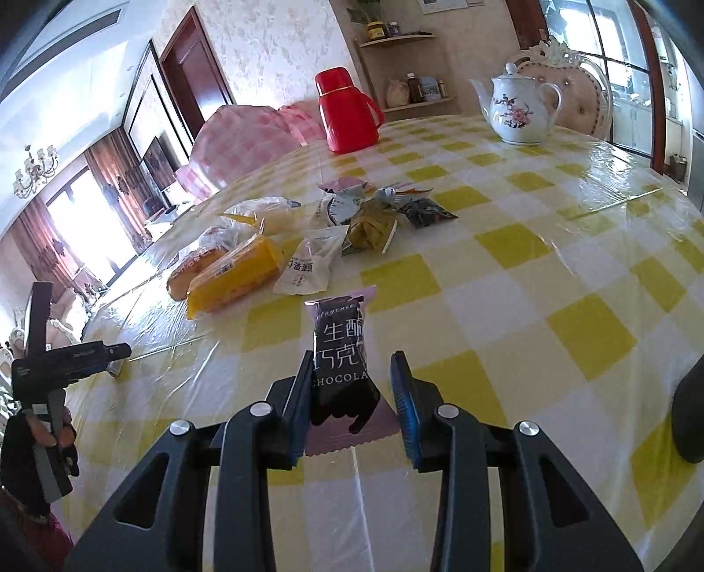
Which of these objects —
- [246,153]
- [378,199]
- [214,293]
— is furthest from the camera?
[246,153]

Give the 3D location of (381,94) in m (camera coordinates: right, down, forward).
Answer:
(0.138, -0.951, 1.046)

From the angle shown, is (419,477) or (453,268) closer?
(419,477)

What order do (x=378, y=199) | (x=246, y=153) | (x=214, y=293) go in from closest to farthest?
(x=214, y=293), (x=378, y=199), (x=246, y=153)

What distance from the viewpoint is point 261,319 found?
9.31 inches

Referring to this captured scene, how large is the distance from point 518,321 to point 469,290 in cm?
4.6

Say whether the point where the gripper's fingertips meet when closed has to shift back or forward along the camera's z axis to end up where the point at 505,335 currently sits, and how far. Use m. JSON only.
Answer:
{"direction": "forward", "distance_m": 0.023}

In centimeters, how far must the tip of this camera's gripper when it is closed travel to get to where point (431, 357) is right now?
5.7

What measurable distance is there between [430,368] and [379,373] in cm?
3.1

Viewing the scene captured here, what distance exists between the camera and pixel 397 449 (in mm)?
124

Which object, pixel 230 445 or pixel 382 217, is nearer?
pixel 230 445

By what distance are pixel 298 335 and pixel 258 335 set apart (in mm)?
41

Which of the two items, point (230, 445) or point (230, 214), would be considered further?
point (230, 214)

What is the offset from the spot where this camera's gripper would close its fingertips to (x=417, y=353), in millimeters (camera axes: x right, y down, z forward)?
(40, 2, 37)

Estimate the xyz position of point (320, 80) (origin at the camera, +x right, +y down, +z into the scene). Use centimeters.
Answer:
(-8.0, -52.7, 52.0)

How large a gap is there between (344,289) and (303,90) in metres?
1.422

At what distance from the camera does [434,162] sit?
0.415 m

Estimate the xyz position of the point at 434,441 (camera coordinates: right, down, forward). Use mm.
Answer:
(24, 43, 67)

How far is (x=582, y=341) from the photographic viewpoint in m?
0.125

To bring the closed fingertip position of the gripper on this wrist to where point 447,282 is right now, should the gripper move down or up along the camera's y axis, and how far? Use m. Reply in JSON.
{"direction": "up", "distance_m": 0.044}

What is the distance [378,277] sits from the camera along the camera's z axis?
0.231 meters

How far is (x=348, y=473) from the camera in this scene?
0.120 m

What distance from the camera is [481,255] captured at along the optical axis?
21.3cm

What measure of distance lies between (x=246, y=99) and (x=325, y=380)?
1928 millimetres

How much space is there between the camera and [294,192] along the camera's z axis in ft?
1.636

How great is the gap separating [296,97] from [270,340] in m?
1.496

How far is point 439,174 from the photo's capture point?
36.7cm
